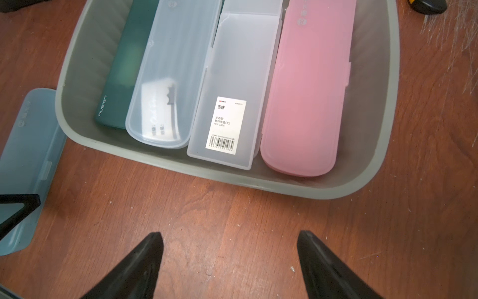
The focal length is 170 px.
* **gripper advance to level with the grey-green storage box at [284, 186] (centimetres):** 5.8
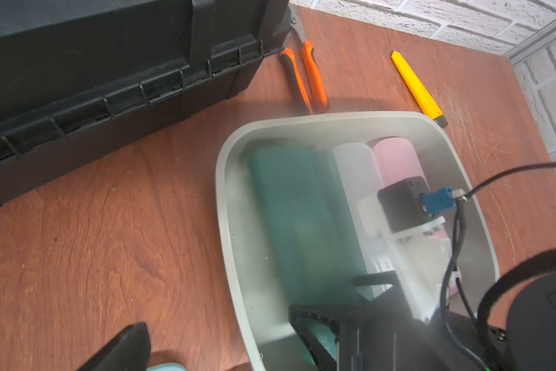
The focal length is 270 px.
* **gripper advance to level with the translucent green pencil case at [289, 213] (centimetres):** 19.2
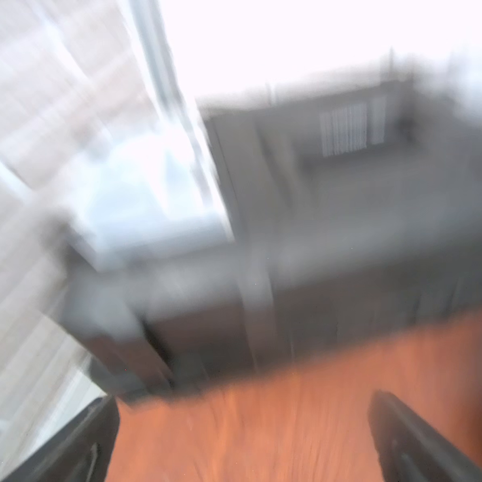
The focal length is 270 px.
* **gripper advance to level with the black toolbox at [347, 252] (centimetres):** 7.2
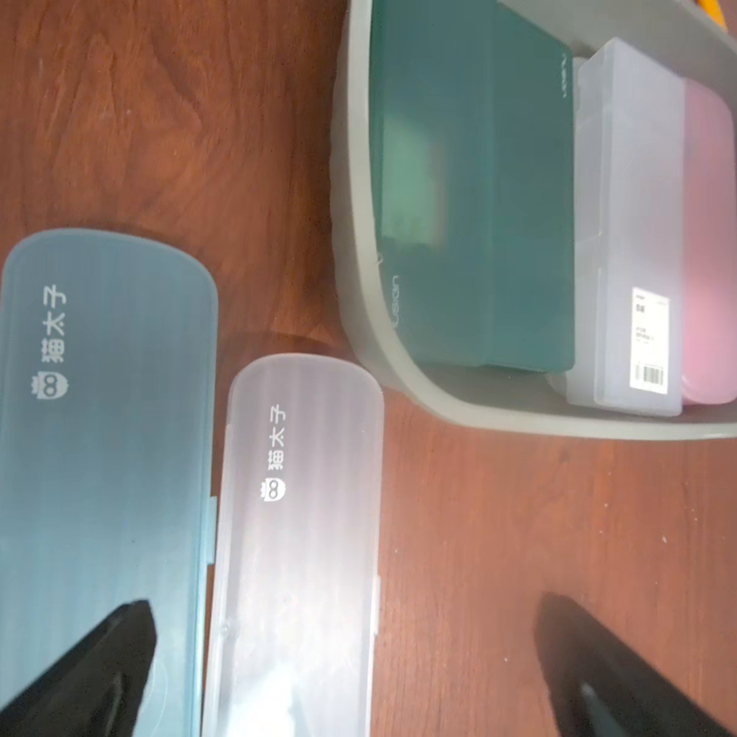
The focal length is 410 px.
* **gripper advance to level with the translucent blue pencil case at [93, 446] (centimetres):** 6.4
